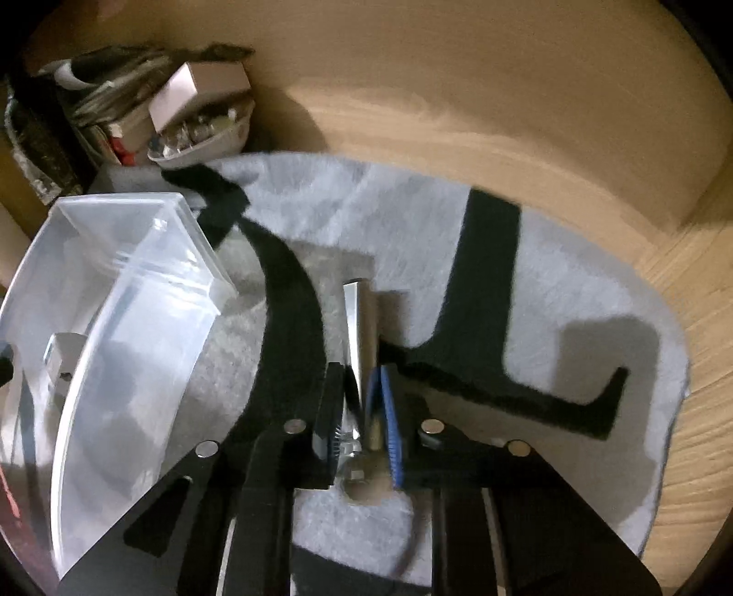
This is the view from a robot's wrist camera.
### How long would a straight line from pixel (x=558, y=427) to pixel (x=325, y=162) be? Answer in millimeters. Roughly is fine. Reply in plain English.
About 242 millimeters.

### is pixel (x=325, y=162) nearer to camera compared to pixel (x=194, y=396)
no

### Would you say pixel (x=352, y=223) lies more than 100 millimeters from where the camera is?
yes

### Can you tell how far pixel (x=346, y=159) is from the camera? Answer in millimeters. Roughly is fine. Reply in plain English.
Estimated at 208 millimeters.

### How far away does pixel (x=180, y=197) sit from the point where this was shot? Answer in millimeters. Roughly is fine. Reply in plain English.
88 millimeters from the camera.

### What's the range from the camera to pixel (x=210, y=398)? Answer in millimeters. Roughly is fine. Reply in plain English.
It's 125 millimeters away.

### What's the z-distance of pixel (x=558, y=427) from the camera? Answer in millimeters. Roughly is fine. Reply in plain English.
Roughly 113 millimeters from the viewpoint.

### Length of the straight line joining pixel (x=346, y=159) and pixel (x=352, y=223)? Answer in millimeters. Roughly is fine. Reply in plain English.
That's roughly 75 millimeters.

